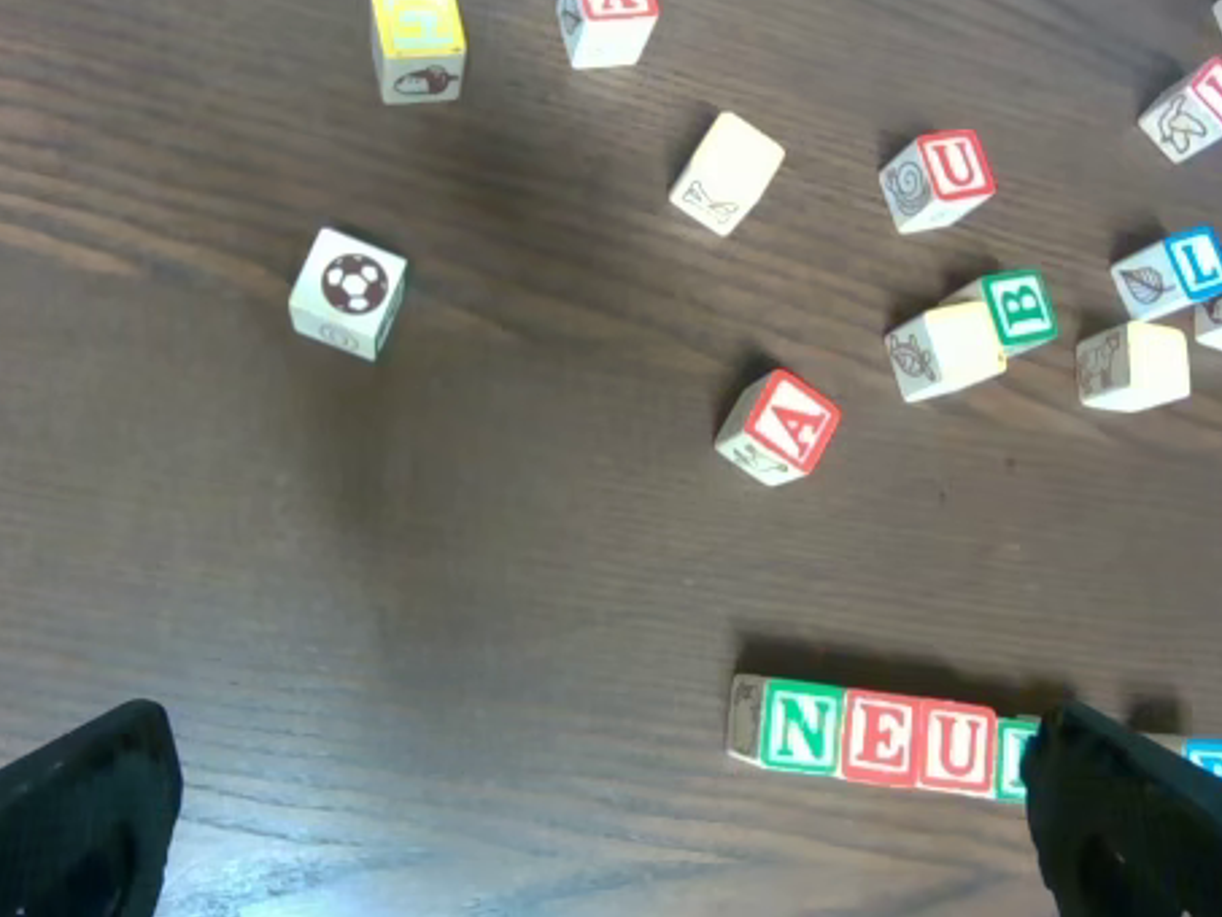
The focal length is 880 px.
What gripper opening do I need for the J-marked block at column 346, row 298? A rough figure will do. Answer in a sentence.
My estimate is 0.03 metres.
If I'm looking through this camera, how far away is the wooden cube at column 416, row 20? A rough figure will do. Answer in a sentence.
The camera is 0.31 metres from the wooden cube at column 416, row 20.
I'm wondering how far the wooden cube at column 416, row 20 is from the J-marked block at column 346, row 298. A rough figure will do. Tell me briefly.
Around 0.11 metres, point to point.
